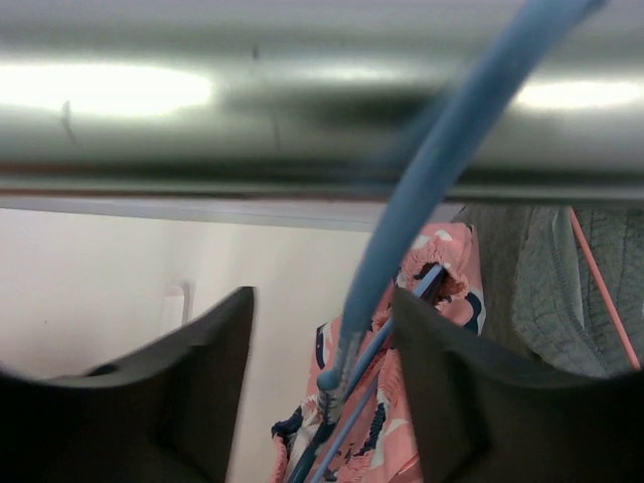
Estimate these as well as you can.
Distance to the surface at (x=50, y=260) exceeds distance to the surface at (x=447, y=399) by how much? about 0.521 metres
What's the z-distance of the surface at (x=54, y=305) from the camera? about 0.570 metres
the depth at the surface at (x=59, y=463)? about 0.047 metres
